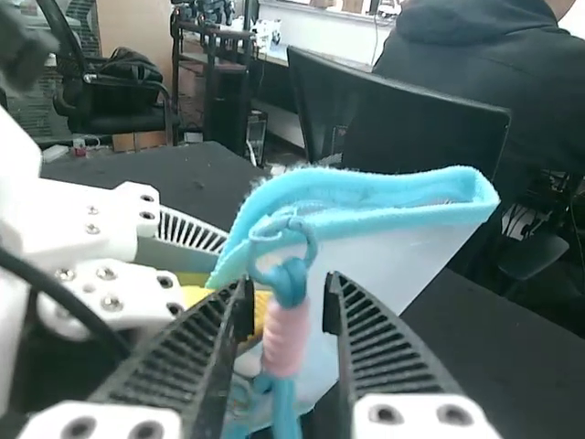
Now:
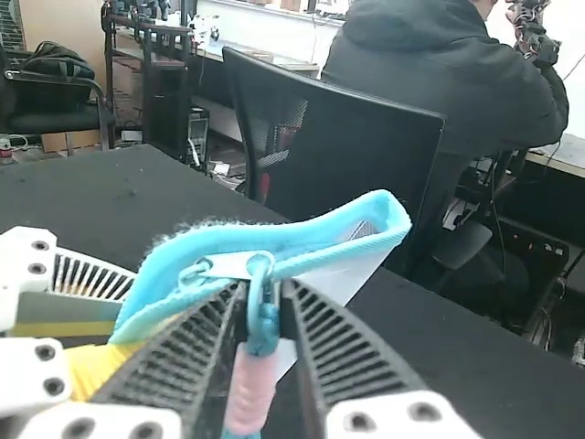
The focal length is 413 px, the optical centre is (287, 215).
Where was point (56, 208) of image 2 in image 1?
hidden
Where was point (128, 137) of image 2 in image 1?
[190, 139]
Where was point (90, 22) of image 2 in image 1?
[160, 28]
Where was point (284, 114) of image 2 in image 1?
[346, 113]
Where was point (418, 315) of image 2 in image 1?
[485, 319]
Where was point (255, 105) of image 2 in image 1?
[316, 104]
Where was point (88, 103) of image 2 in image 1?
[155, 106]
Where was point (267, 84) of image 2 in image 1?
[329, 83]
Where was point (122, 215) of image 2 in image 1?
[189, 206]
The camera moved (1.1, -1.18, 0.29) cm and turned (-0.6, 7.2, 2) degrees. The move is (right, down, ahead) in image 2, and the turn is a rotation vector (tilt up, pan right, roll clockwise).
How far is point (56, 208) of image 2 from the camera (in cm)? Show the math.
Same point in image 1: hidden, so can't triangulate
Depth ≈ 48.9 cm
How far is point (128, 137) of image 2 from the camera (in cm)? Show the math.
Same point in image 1: (190, 139)
Lens distortion: small
Corrected for the turn = (190, 139) rotated by (0.6, -7.2, -2) degrees = (130, 136)
Disparity in x = 130 − 128 = 2 px, too small to triangulate
Depth ≈ 198.1 cm
